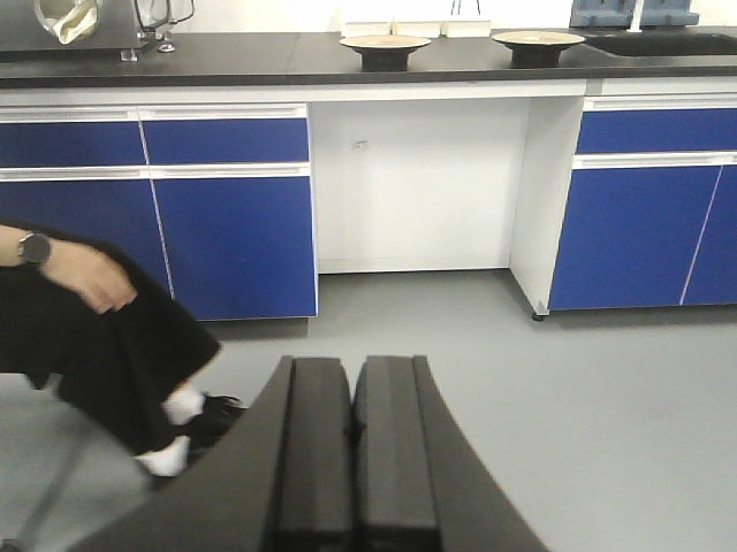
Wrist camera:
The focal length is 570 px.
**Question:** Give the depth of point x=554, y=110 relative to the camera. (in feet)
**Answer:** 5.0ft

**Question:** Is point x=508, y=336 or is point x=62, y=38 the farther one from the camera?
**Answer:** Point x=508, y=336

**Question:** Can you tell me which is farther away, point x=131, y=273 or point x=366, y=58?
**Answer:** Point x=366, y=58

